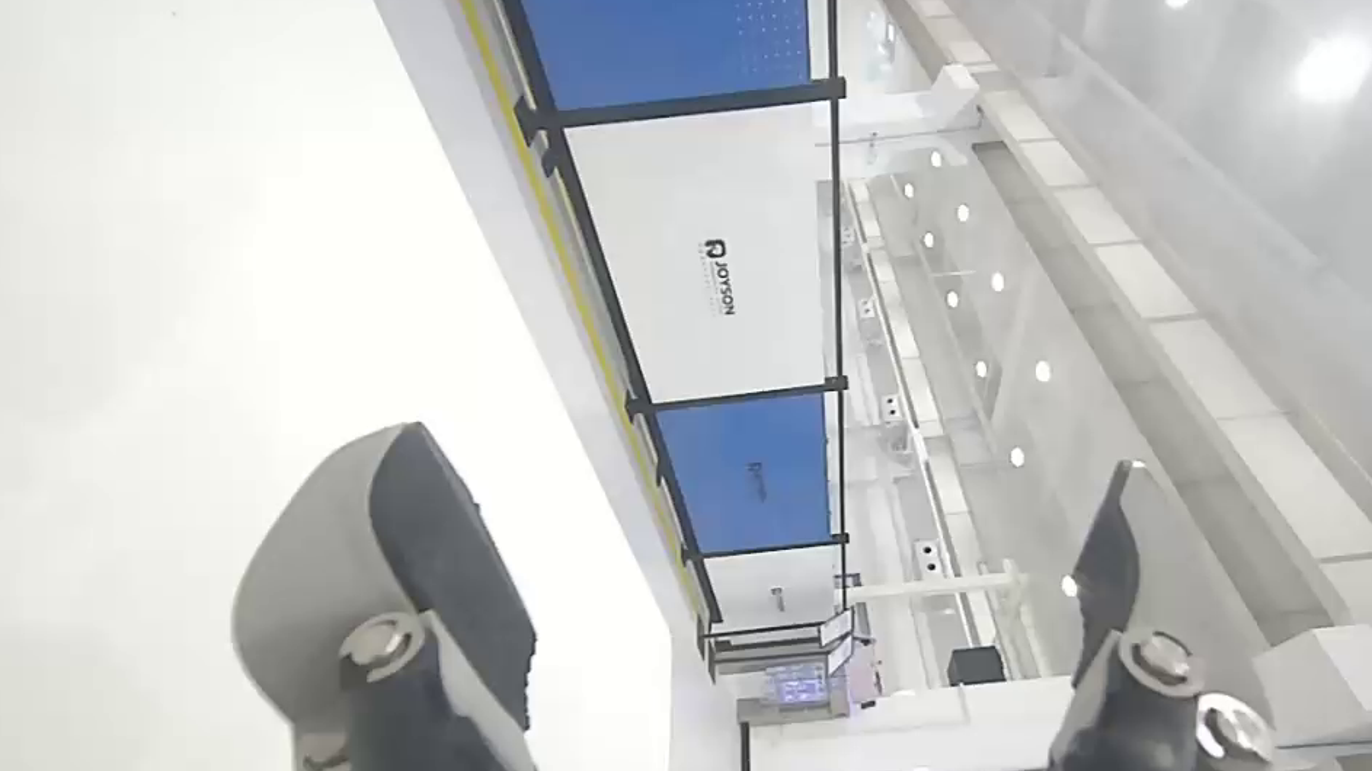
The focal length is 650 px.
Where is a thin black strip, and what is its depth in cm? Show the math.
Location: (814, 90)
Edge pixels: (531, 122), (845, 87)
Apparent span = sqrt((845 - 531)^2 + (122 - 87)^2) = 316 px
True span: about 103.0 cm
Depth = focal length * true span / apparent span = 650 * 103.0 / 316 = 211.9 cm
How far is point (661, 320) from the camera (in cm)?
274.4
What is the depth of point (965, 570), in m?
6.564
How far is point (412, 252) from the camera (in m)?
0.384
